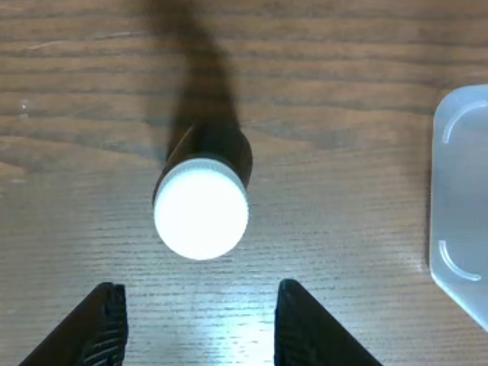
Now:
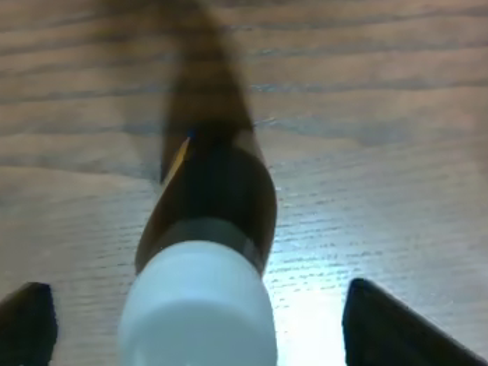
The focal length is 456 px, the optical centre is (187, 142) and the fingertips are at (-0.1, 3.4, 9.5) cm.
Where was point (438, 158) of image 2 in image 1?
[372, 161]
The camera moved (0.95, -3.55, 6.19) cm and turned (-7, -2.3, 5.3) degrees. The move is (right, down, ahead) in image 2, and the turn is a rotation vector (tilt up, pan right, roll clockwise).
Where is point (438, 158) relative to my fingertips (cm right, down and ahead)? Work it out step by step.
In image 1: (372, 161)
Lens distortion: small
Corrected for the turn = (372, 161) rotated by (7, 2.3, -5.3) degrees = (393, 87)
Shift in y = 87 − 158 = -71 px
Pixels from centre = 87 − 142 = -55 px
Depth = (focal length × move down − pixels from centre × move ahead) / shift = (456 × (-3.55) − (-55) × 6.19) / (-71) = (-1618.8 − (-340.45)) / (-71) = -1278.35 / (-71) = 18.0 cm
Right of the camera = (x − centre x) × depth / focal length = (438 − 187) × 18.0 / 456 = 9.9 cm
Down from the camera = (y − centre y) × depth / focal length = (158 − 142) × 18.0 / 456 = 0.6 cm
From the fingertips = (right, down, depth) − fingertips = (9.9, 0.6, 18.0) − (-0.1, 3.4, 9.5) = (10.0, -2.8, 8.5) cm
Is that point where the fingertips would close? no
